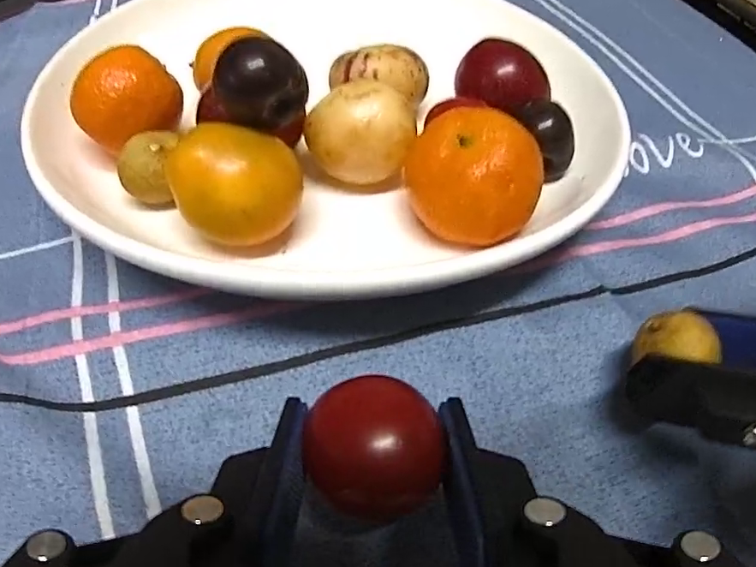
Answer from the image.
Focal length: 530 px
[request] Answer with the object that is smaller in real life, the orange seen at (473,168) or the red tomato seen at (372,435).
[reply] red tomato
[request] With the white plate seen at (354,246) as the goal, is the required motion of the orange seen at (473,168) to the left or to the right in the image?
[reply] left
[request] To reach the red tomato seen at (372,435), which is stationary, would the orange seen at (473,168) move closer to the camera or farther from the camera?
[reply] closer
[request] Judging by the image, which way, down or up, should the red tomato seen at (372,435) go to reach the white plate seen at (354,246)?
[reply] up
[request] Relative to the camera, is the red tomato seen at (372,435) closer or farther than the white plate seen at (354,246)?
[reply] closer
